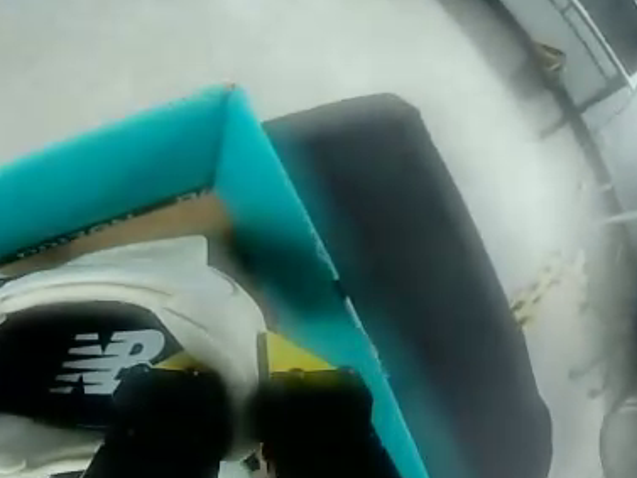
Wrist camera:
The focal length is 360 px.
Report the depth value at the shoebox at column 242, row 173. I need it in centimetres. 22.4 centimetres
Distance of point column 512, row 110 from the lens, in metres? 1.745 metres
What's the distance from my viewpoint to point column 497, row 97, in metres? 1.722 metres
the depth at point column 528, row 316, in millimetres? 1476 millimetres
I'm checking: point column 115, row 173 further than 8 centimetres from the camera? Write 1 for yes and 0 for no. 1
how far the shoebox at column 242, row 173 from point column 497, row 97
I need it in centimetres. 198.7 centimetres
